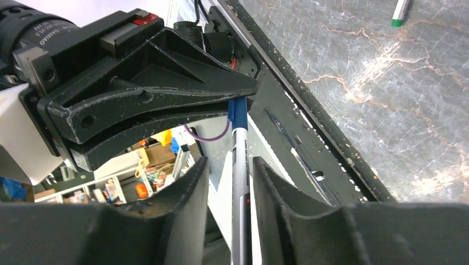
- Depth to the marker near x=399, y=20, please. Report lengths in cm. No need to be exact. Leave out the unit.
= 25
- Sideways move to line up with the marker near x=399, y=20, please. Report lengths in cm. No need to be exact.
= right: 18
